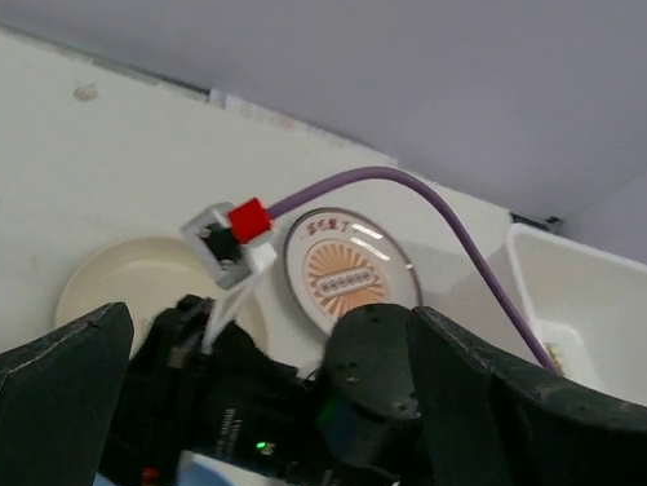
I want to know how far the point at (x=203, y=226) is from the camera. Report lengths in centimetres. Use a full sentence. Along the camera's viewing axis, the point at (x=203, y=226) is 24.4 cm out.
Can you tell how far the point at (x=147, y=225) is from the camera, in centimetres? Use a full sentence. From the lens, the point at (x=147, y=225) is about 52.2 cm away.
Say how far the point at (x=147, y=225) is from the point at (x=203, y=226). Report lengths in centimetres. Use a full sentence. A string stretched from the point at (x=147, y=225) to the point at (x=203, y=226) would measure 30.5 cm.
Which is further off, the point at (x=431, y=422) or the point at (x=360, y=222)? Use a full sentence. In terms of distance to the camera, between the point at (x=431, y=422) and the point at (x=360, y=222) the larger belongs to the point at (x=360, y=222).
Next, the distance between the point at (x=537, y=420) and the point at (x=275, y=5). Report lengths in centimetres. Use a full sentence. The real-world distance between the point at (x=537, y=420) and the point at (x=275, y=5) is approximately 62.2 cm.
Which of the point at (x=632, y=283) and the point at (x=275, y=5) is at the greater distance from the camera? Use a full sentence. Of the pair the point at (x=632, y=283) and the point at (x=275, y=5), the one farther out is the point at (x=632, y=283).
Has the point at (x=537, y=420) got more than 3.1 cm of space between it and the camera? Reply YES or NO. YES
what's the real distance the point at (x=632, y=283) to the point at (x=360, y=222)
Report lengths in centimetres. Use a full sentence. Measured in 3D, the distance from the point at (x=632, y=283) to the point at (x=360, y=222) is 38.0 cm.
